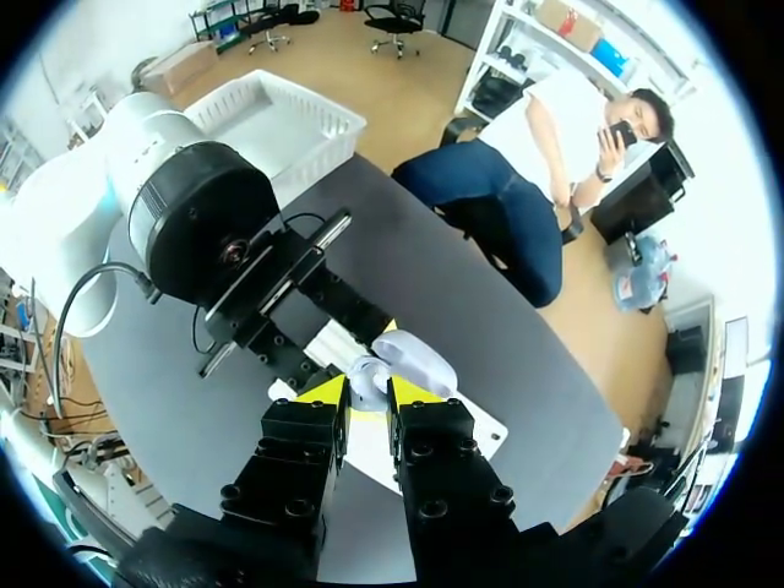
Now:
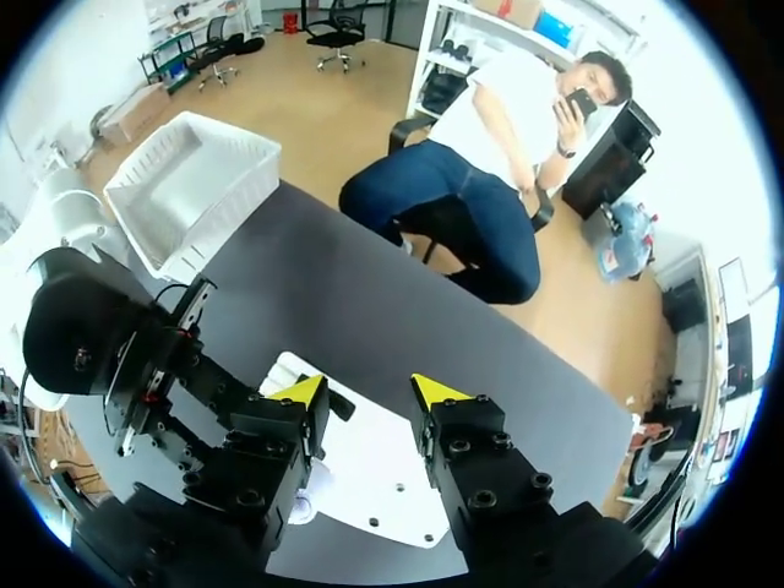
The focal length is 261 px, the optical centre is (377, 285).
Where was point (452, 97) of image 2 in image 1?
[505, 103]
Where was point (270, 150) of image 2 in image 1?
[353, 121]
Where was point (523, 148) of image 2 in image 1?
[565, 165]
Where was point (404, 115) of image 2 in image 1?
[453, 111]
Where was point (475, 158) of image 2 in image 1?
[520, 166]
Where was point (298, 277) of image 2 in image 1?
[364, 241]
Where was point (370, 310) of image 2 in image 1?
[425, 281]
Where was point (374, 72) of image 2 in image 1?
[427, 63]
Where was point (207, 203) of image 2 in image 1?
[276, 160]
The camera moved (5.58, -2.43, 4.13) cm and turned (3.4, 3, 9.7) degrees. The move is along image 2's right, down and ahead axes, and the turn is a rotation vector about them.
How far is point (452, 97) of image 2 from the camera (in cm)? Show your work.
In image 1: (505, 103)
Lens distortion: too large to triangulate
Estimated depth ≈ 128.9 cm
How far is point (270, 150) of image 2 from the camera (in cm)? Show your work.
In image 1: (353, 121)
Lens distortion: too large to triangulate
Estimated depth ≈ 31.0 cm
